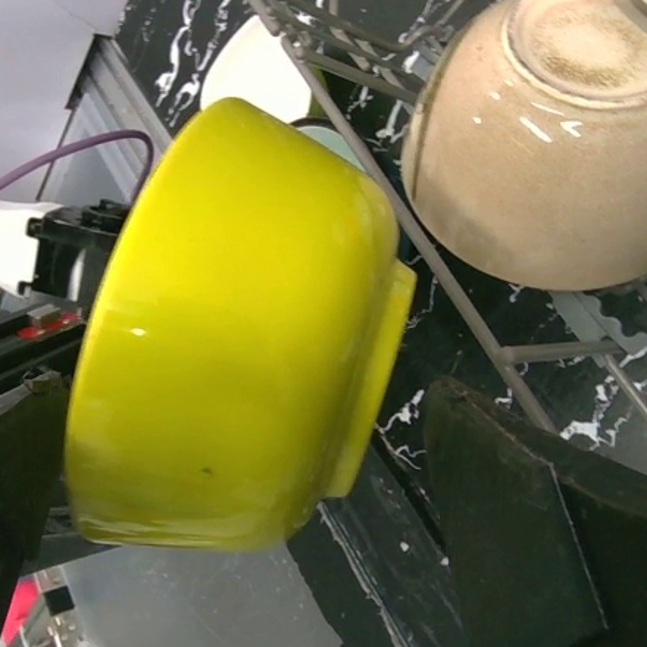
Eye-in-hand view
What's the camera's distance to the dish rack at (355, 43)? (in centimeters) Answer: 33.3 centimeters
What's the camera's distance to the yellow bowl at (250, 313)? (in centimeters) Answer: 11.2 centimeters
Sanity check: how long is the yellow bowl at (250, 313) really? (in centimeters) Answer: 9.2 centimeters
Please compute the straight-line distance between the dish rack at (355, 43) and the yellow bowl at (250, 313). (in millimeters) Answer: 267 millimeters
